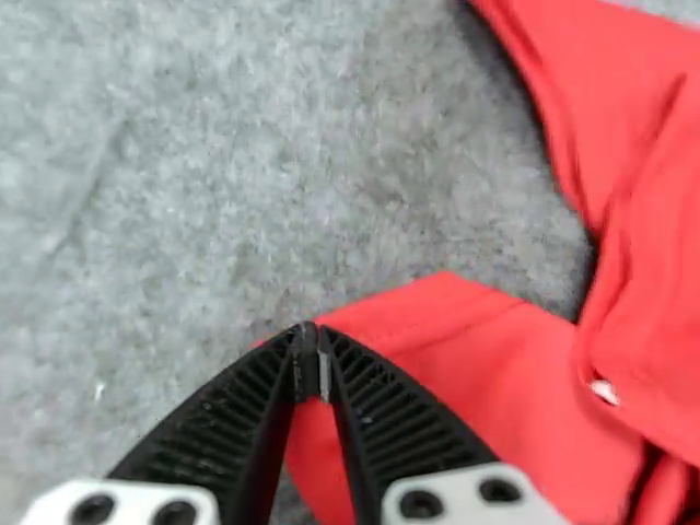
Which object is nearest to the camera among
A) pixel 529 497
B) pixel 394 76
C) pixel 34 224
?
pixel 529 497

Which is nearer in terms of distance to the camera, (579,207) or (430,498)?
(430,498)

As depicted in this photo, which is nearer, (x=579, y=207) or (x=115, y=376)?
(x=115, y=376)

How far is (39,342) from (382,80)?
0.105 m

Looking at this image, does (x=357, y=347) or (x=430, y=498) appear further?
(x=357, y=347)

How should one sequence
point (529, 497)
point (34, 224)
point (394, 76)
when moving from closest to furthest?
point (529, 497) < point (34, 224) < point (394, 76)

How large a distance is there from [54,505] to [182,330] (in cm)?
5.2

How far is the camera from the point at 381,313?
0.432 ft

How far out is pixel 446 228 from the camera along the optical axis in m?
0.141

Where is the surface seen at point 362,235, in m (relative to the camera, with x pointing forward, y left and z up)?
(0.133, -0.007, 0.005)

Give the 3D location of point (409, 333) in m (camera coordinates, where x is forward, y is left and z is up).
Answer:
(0.130, -0.019, -0.020)

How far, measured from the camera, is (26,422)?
0.109 meters

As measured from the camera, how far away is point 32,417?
10.9 cm

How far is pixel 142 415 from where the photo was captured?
0.379 ft

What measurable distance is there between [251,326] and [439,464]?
0.059 metres

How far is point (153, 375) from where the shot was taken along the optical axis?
11.6 cm

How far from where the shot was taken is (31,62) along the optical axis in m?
0.110

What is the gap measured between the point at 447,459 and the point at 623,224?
104 mm

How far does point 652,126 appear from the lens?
6.15 inches

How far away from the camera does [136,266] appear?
11.6 cm

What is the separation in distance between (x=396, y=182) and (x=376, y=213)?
0.42 inches

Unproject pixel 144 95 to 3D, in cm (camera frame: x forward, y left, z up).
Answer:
(11.7, 4.5, 3.7)

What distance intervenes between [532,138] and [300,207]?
76 millimetres
